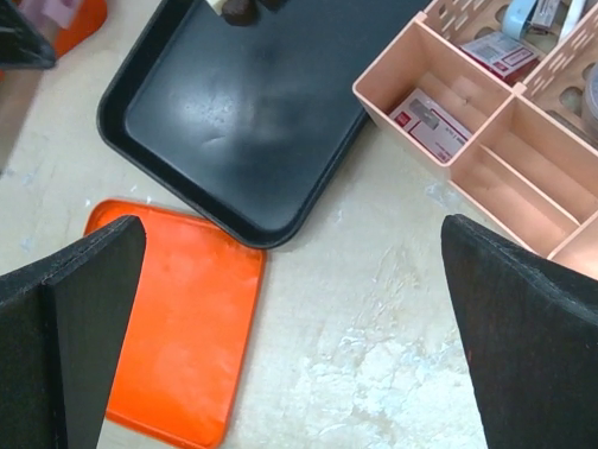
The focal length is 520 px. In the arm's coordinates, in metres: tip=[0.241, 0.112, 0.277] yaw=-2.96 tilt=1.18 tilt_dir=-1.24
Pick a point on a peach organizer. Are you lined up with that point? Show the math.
Peach organizer: at (540, 163)
Where the gripper would land, going straight down: (413, 275)
Offset right in the image: about 0.096 m
Offset up in the image: about 0.076 m
Image right, in the arm's axes = (cos(yaw), sin(yaw)) = (cos(-2.96), sin(-2.96)) = (-0.984, -0.181)
Image up, in the arm's axes = (-sin(yaw), cos(yaw)) = (0.181, -0.984)
Move = offset right * image right + offset up * image up = 0.096 * (-0.984, -0.181) + 0.076 * (0.181, -0.984) = (-0.081, -0.092) m
New position = tip + move = (0.241, 0.112) + (-0.081, -0.092) = (0.160, 0.020) m
Length of the move = sqrt((-0.081)^2 + (-0.092)^2) = 0.123 m
Lined up (within 0.02 m)? 0.123 >= 0.02, so no
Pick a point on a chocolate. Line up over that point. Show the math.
Chocolate: at (240, 8)
Where the gripper would land, going straight down: (413, 275)
Offset right in the image: about -0.140 m
Offset up in the image: about 0.242 m
Image right, in the arm's axes = (cos(yaw), sin(yaw)) = (cos(-2.96), sin(-2.96)) = (-0.984, -0.181)
Image up, in the arm's axes = (-sin(yaw), cos(yaw)) = (0.181, -0.984)
Move = offset right * image right + offset up * image up = -0.140 * (-0.984, -0.181) + 0.242 * (0.181, -0.984) = (0.182, -0.213) m
New position = tip + move = (0.241, 0.112) + (0.182, -0.213) = (0.423, -0.101) m
Length of the move = sqrt(0.182^2 + (-0.213)^2) = 0.280 m
Lined up already (within 0.02 m)? 0.280 >= 0.02, so no
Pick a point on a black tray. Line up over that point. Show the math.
Black tray: at (233, 113)
Where the gripper would land, going straight down: (413, 275)
Offset right in the image: about -0.154 m
Offset up in the image: about 0.149 m
Image right, in the arm's axes = (cos(yaw), sin(yaw)) = (cos(-2.96), sin(-2.96)) = (-0.984, -0.181)
Image up, in the arm's axes = (-sin(yaw), cos(yaw)) = (0.181, -0.984)
Move = offset right * image right + offset up * image up = -0.154 * (-0.984, -0.181) + 0.149 * (0.181, -0.984) = (0.179, -0.119) m
New position = tip + move = (0.241, 0.112) + (0.179, -0.119) = (0.420, -0.007) m
Length of the move = sqrt(0.179^2 + (-0.119)^2) = 0.215 m
Lined up already (within 0.02 m)? 0.215 >= 0.02, so no
